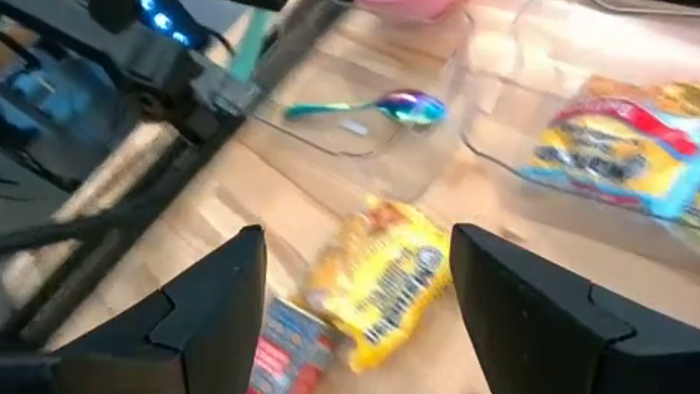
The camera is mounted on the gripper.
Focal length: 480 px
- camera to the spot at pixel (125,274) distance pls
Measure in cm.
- 58.6 centimetres.
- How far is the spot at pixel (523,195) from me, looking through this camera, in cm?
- 42.7 centimetres.
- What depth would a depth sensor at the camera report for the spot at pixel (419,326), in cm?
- 41.0 centimetres.
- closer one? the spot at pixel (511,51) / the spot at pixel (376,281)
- The spot at pixel (376,281).
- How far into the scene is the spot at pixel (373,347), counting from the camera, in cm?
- 37.9 centimetres.
